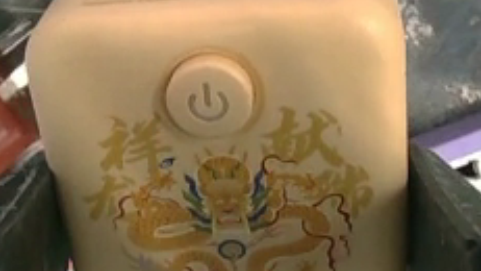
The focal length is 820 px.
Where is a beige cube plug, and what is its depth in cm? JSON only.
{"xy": [219, 57], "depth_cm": 11.6}
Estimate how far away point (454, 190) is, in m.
0.116
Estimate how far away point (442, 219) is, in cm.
10.6
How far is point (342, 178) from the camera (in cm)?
12.2
